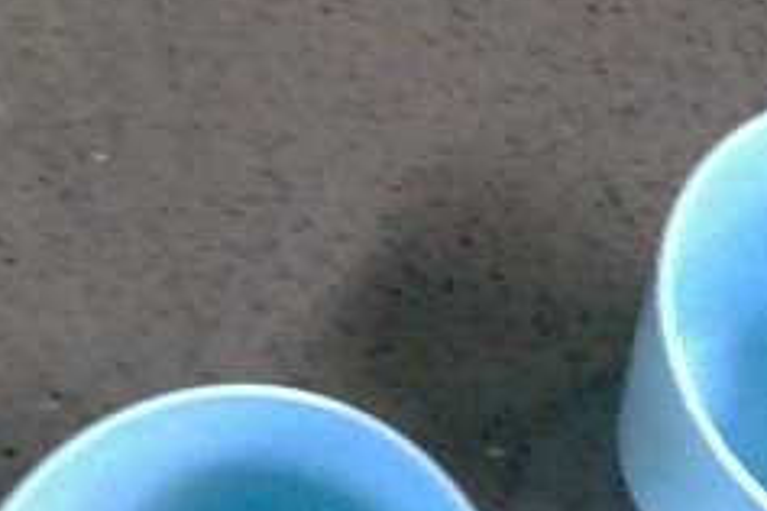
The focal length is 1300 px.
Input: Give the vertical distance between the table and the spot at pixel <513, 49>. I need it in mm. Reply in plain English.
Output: The spot at pixel <513, 49> is 0 millimeters above the table.
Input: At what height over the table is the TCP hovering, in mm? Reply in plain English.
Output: The tool tip's height over the table is 159 millimeters.
